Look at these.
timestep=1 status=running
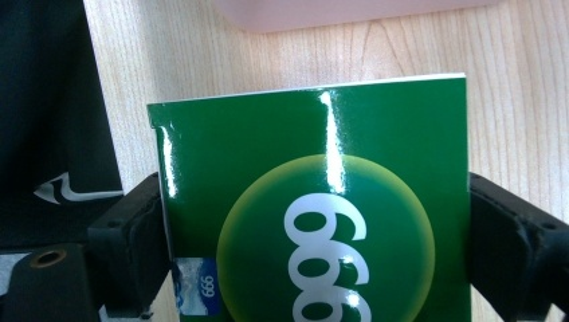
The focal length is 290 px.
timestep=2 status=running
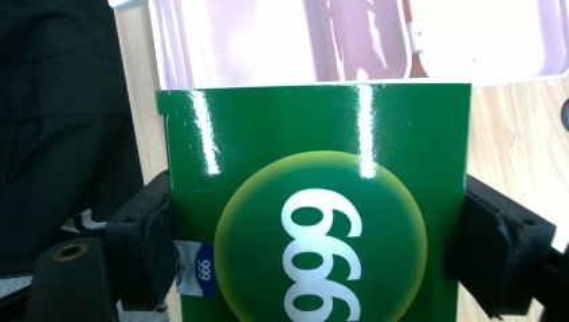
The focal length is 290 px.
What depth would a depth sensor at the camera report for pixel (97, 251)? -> 0.060 m.
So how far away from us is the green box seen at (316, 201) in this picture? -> 0.072 m.
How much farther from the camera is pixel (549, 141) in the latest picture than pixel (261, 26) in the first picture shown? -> 0.220 m.
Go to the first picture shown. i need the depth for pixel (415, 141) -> 0.065 m.
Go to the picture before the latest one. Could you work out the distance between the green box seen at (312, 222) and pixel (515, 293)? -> 0.047 m.
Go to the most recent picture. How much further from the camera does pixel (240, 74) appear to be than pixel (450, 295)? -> 0.225 m.
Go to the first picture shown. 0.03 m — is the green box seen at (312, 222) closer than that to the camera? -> No.
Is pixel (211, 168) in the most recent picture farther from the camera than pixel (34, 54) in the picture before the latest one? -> No.
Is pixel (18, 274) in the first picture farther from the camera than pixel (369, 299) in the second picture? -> No.
